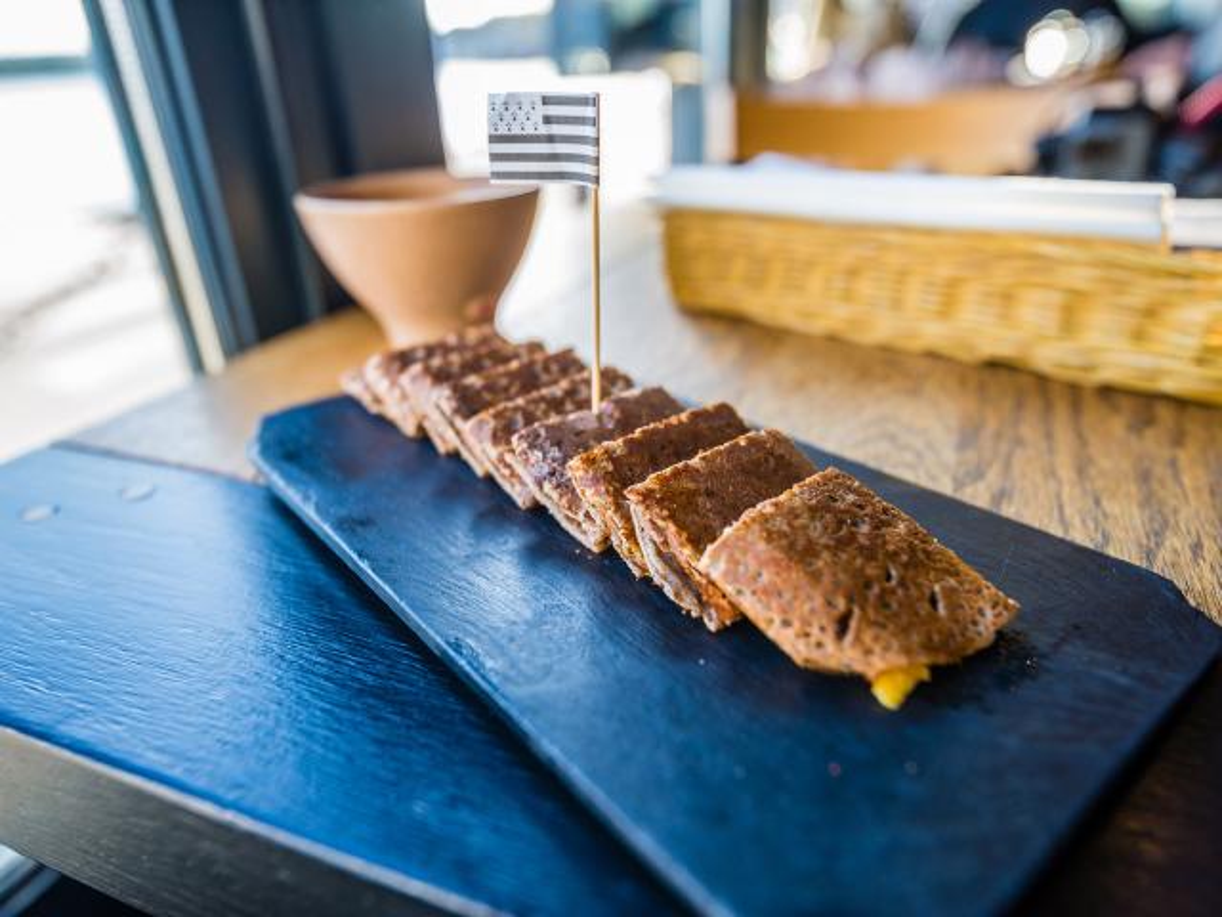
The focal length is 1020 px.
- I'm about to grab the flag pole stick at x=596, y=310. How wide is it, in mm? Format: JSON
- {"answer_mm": 2}
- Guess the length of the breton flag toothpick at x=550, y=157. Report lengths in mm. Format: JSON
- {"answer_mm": 72}
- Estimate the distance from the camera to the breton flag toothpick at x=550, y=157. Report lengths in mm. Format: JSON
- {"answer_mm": 230}
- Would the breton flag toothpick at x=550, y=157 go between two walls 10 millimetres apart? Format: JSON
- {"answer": false}
